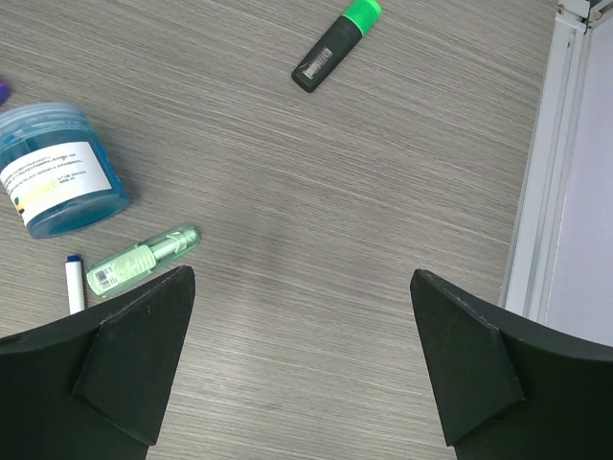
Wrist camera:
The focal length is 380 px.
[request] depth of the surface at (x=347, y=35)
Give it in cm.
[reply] The depth is 33.3 centimeters.
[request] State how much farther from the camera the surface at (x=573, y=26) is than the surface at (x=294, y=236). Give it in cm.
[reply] About 11.1 centimeters further away.
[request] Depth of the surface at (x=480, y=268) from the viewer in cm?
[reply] Somewhere near 35.8 centimeters.
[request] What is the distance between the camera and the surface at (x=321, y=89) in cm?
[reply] Looks like 33.9 centimeters.
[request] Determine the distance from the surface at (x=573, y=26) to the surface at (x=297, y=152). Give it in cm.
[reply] I'd say 37.5 centimeters.
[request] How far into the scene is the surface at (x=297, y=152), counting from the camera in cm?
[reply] I'd say 32.9 centimeters.
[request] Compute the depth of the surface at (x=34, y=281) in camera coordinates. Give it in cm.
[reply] I'd say 27.7 centimeters.
